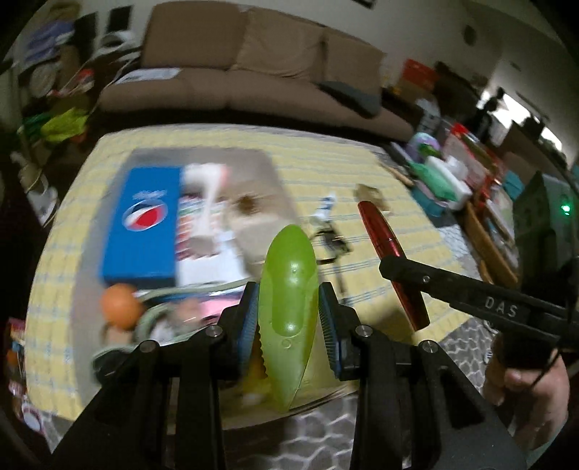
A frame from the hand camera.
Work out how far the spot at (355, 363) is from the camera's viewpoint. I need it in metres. 0.066 metres
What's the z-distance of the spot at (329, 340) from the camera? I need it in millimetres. 82 millimetres
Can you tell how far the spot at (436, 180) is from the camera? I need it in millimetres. 460 millimetres
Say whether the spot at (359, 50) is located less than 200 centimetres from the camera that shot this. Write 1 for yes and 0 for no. 1
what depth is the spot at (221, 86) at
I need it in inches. 31.5 inches
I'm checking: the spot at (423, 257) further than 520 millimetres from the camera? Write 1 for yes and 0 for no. 0
